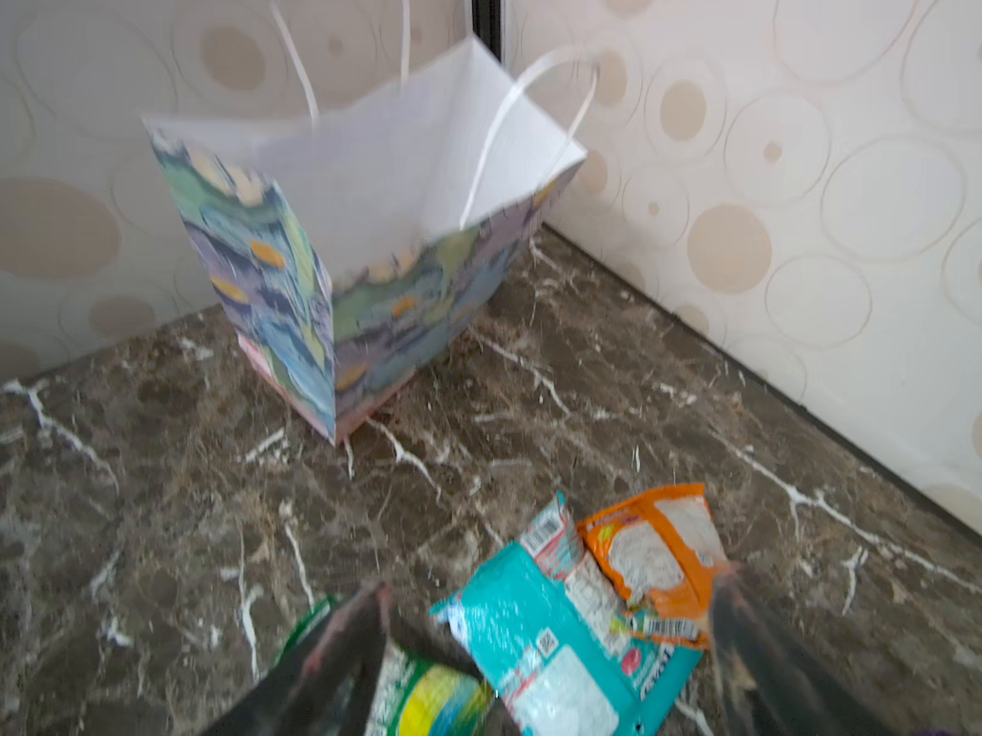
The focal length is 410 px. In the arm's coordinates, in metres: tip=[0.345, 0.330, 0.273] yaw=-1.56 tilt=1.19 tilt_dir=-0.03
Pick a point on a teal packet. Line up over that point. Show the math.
Teal packet: at (550, 657)
Where the gripper would land: (513, 704)
Offset right in the image ≈ 0.023 m
Offset up in the image ≈ 0.024 m
Image right, in the arm's axes = (cos(yaw), sin(yaw)) = (cos(-1.56), sin(-1.56)) = (0.011, -1.000)
Image up, in the arm's axes = (-sin(yaw), cos(yaw)) = (1.000, 0.011)
Move = offset right × image right + offset up × image up = 0.023 × (0.011, -1.000) + 0.024 × (1.000, 0.011) = (0.024, -0.023) m
New position = tip + move = (0.345, 0.330) + (0.024, -0.023) = (0.369, 0.307) m
Length of the move = √(0.024² + (-0.023)²) = 0.033 m
Lined up to begin with (within 0.02 m)? 0.033 ≥ 0.02, so no
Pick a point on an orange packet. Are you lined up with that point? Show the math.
Orange packet: at (660, 547)
Where the gripper would land: (513, 704)
Offset right in the image ≈ 0.104 m
Offset up in the image ≈ 0.087 m
Image right, in the arm's axes = (cos(yaw), sin(yaw)) = (cos(-1.56), sin(-1.56)) = (0.011, -1.000)
Image up, in the arm's axes = (-sin(yaw), cos(yaw)) = (1.000, 0.011)
Move = offset right × image right + offset up × image up = 0.104 × (0.011, -1.000) + 0.087 × (1.000, 0.011) = (0.088, -0.103) m
New position = tip + move = (0.345, 0.330) + (0.088, -0.103) = (0.433, 0.227) m
Length of the move = √(0.088² + (-0.103)²) = 0.135 m
Lined up (within 0.02 m)? 0.135 ≥ 0.02, so no
